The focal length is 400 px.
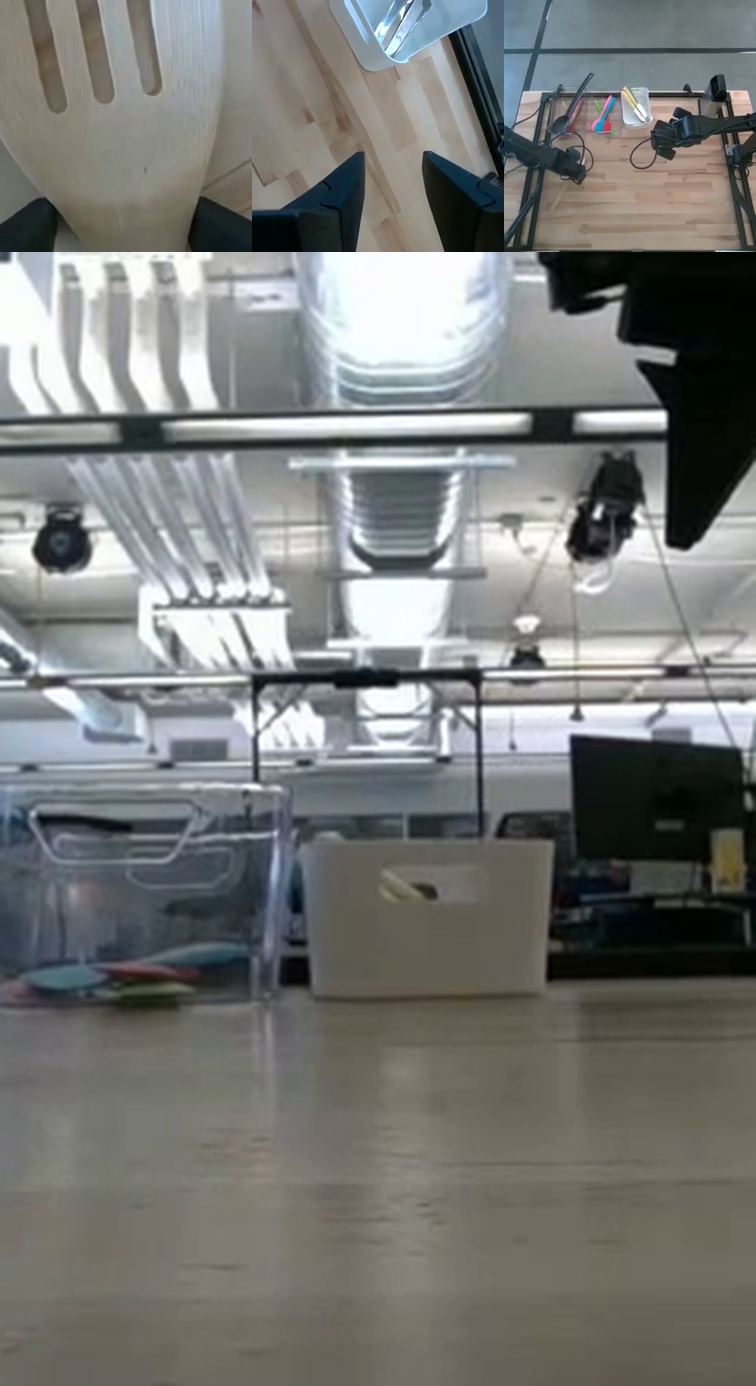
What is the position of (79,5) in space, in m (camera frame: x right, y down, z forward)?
(-0.011, -0.027, 0.089)

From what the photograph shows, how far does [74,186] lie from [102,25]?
0.125ft

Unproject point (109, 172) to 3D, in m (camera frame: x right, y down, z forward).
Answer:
(-0.004, 0.011, 0.094)

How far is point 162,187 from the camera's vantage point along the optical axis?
95 mm

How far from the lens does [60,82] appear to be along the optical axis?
91 mm

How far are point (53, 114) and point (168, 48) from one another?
3.0cm

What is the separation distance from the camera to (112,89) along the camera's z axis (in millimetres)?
92

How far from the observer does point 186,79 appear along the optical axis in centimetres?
9.2

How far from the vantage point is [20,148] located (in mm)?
91

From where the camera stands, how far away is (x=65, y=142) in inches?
3.63

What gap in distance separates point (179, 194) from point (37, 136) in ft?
0.120

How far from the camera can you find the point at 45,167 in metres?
0.093

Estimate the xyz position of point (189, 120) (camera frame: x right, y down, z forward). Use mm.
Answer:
(14, -1, 93)

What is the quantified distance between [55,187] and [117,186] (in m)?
0.015

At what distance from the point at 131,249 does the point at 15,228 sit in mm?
32

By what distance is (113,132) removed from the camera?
0.304ft

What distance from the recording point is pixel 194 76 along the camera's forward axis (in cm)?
9.2
